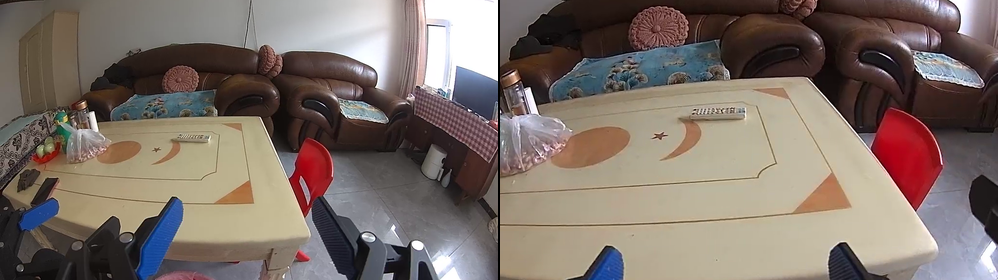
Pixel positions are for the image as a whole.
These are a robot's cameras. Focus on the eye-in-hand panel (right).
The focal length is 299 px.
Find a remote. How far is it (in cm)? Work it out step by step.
Location: (719, 112)
Endpoints: (689, 114), (746, 112)
Size in the image = √((746 − 689)² + (114 − 112)²) = 57 px
Actual size ≈ 14.2 cm
Distance from the camera = focal length × actual size ÷ size in the image = 299 × 14.2 ÷ 57 = 74.5 cm
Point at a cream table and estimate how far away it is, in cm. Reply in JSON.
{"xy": [680, 198], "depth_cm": 49.9}
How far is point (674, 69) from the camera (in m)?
1.357
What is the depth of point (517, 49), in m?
1.325
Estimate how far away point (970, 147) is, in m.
1.427
